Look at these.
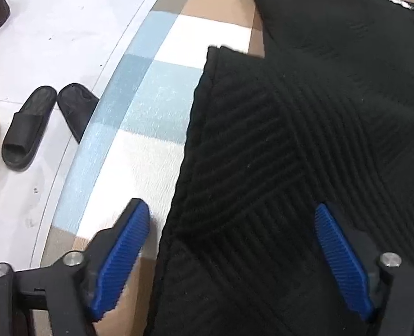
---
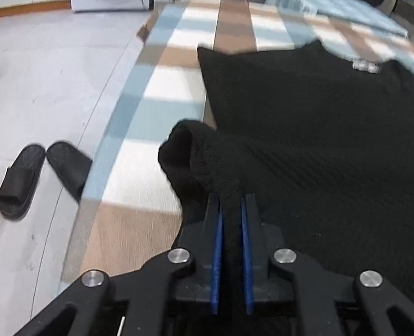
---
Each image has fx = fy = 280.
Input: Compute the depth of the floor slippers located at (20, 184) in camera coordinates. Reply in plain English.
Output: Depth: 29.8 inches.
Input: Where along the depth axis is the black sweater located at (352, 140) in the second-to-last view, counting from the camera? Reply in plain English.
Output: Depth: 5.9 inches.
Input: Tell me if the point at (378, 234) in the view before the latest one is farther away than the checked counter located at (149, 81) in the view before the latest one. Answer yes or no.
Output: No
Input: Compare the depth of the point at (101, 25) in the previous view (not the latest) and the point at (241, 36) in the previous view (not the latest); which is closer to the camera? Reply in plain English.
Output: The point at (241, 36) in the previous view (not the latest) is in front.
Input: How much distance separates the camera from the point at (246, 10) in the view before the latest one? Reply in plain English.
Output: That's 10.2 inches.
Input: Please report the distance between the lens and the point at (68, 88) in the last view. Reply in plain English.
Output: 47.6 inches from the camera.
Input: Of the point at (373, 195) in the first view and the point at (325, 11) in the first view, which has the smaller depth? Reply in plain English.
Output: The point at (373, 195) in the first view is closer.
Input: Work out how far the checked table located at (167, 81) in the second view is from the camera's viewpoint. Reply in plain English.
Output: Depth: 13.2 inches.
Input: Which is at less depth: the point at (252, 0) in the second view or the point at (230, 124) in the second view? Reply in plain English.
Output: Looks like the point at (230, 124) in the second view.
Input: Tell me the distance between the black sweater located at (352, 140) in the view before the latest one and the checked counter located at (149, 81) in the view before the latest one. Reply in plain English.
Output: Roughly 5.8 inches in a straight line.
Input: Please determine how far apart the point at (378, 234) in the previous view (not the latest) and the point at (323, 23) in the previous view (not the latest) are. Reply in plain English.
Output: The distance is about 9.0 inches.
